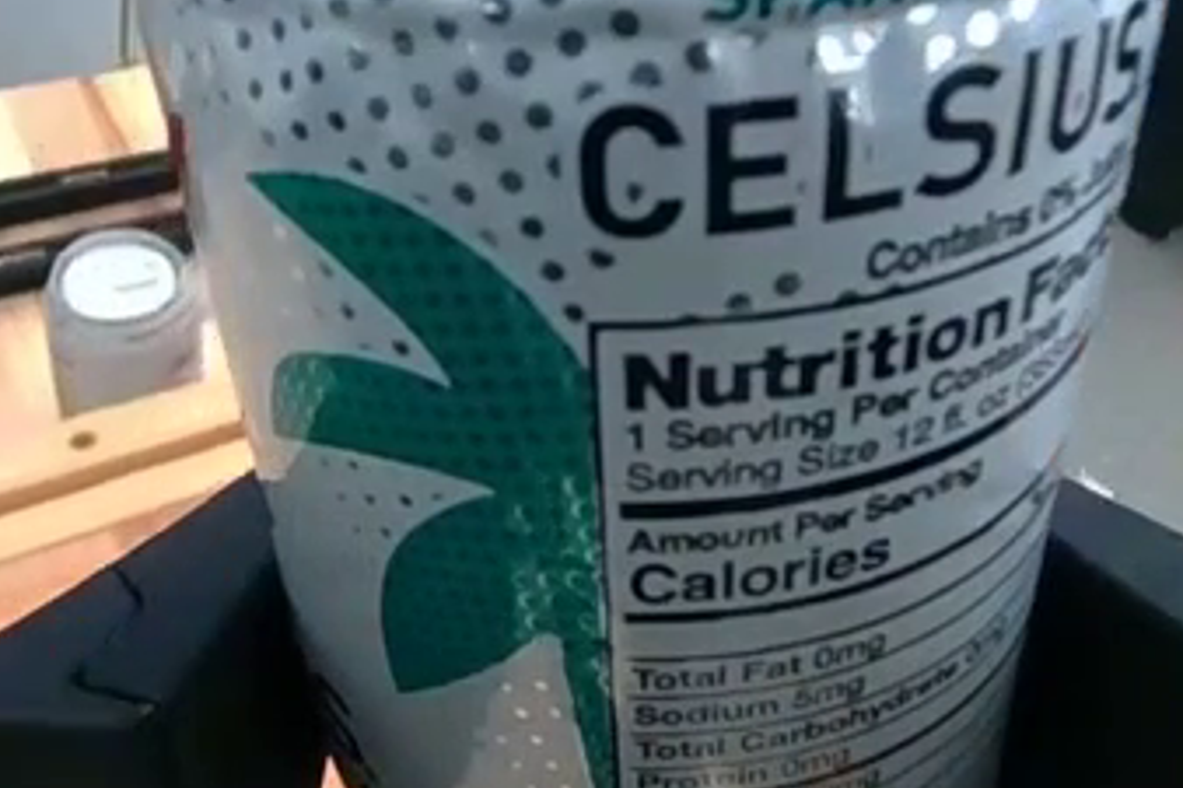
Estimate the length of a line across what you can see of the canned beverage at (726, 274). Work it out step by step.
Physical size ≈ 4.7 cm
Endpoints: (211, 274), (1100, 274)
Size in the image = 1100 − 211 = 889 px
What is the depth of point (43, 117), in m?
0.739
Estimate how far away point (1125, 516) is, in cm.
8.3
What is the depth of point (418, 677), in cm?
6.5
